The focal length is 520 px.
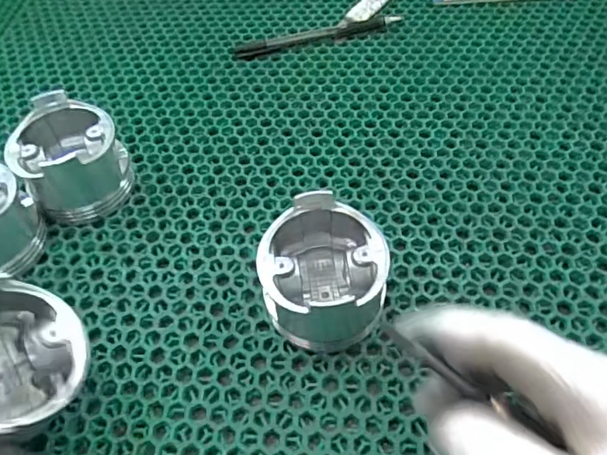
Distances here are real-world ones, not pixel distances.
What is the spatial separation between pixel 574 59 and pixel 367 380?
13.04 inches

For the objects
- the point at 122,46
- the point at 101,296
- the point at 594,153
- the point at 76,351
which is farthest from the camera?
the point at 122,46

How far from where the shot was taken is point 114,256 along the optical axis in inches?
13.48

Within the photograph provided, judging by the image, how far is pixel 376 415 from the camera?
27.6 cm

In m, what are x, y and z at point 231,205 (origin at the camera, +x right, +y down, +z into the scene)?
(-0.050, -0.016, 0.363)

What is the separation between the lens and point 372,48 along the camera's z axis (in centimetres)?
45.7

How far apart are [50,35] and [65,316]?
346mm

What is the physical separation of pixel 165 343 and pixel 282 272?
0.087 m

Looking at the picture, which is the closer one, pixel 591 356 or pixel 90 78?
pixel 591 356

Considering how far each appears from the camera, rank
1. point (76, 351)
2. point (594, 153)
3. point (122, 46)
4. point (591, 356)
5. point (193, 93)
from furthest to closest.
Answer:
point (122, 46)
point (193, 93)
point (594, 153)
point (76, 351)
point (591, 356)

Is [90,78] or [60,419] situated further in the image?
[90,78]

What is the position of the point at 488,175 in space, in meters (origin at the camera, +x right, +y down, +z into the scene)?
(0.131, -0.037, 0.367)

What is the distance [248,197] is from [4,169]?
155 mm

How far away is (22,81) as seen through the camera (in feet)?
1.492

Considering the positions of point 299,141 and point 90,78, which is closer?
point 299,141

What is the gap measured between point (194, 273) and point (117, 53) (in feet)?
0.837

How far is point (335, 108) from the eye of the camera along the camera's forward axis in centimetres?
41.6

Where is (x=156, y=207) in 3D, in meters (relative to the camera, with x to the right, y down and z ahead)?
(-0.104, -0.014, 0.364)

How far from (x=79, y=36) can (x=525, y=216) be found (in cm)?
42.7

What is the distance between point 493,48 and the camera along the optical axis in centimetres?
44.9

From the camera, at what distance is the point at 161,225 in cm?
35.5

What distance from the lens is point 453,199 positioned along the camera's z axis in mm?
356

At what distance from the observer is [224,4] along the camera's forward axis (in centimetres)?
50.9
